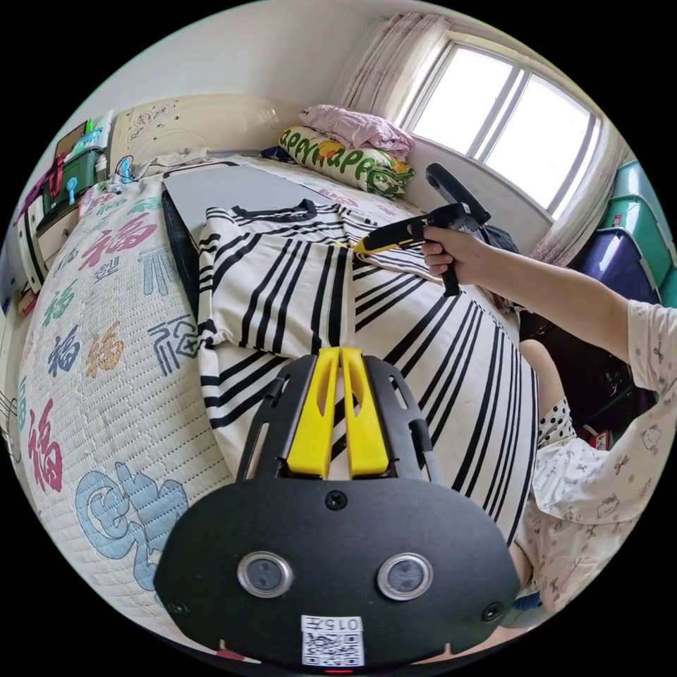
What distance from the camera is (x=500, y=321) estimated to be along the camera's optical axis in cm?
58.4

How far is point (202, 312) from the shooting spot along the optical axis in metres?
0.216

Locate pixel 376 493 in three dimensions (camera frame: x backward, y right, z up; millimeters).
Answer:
(-47, 11, -43)

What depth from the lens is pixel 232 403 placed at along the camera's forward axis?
183mm

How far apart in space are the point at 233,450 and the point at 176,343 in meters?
0.153

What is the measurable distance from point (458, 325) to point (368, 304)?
23.5 cm

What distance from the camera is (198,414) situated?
0.171 metres

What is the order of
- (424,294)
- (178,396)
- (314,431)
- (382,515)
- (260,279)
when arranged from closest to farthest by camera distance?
(382,515) < (314,431) < (178,396) < (260,279) < (424,294)

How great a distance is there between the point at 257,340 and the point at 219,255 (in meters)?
0.169

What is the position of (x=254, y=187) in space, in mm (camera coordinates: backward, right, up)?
(-571, -330, 601)

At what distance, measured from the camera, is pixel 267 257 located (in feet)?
1.072

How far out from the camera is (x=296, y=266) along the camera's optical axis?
33.3 cm

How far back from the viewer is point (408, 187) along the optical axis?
147.5cm

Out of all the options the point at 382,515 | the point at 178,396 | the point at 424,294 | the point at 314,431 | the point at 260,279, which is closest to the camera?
the point at 382,515

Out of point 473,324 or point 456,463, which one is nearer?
point 456,463

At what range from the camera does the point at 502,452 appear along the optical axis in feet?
0.786

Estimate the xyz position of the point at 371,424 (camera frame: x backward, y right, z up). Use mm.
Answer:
(-76, 12, -32)

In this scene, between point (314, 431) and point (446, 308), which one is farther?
point (446, 308)

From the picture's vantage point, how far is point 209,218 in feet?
0.906

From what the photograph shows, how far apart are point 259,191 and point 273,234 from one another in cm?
38.5

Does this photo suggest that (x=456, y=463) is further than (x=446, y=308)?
No

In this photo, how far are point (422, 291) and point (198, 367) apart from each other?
446mm

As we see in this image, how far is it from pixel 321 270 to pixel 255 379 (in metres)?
0.230
